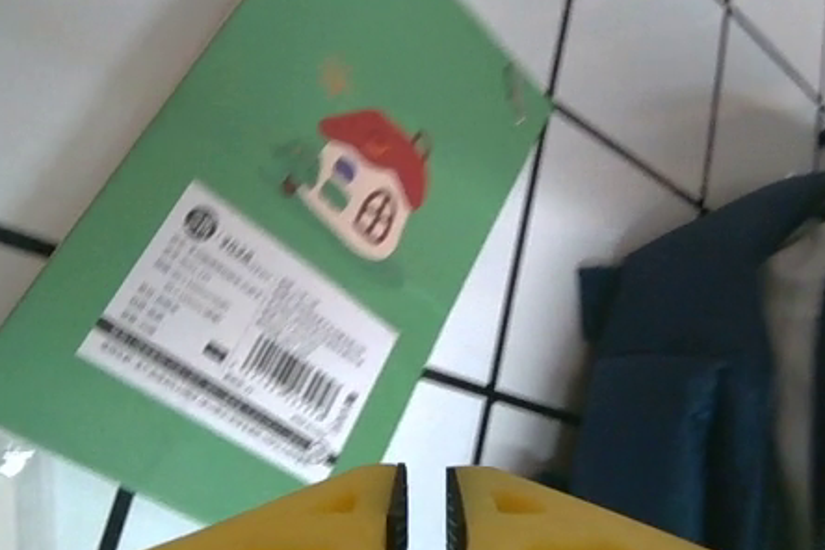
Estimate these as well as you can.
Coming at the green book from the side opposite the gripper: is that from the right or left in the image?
Left

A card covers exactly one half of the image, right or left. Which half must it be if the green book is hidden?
Left

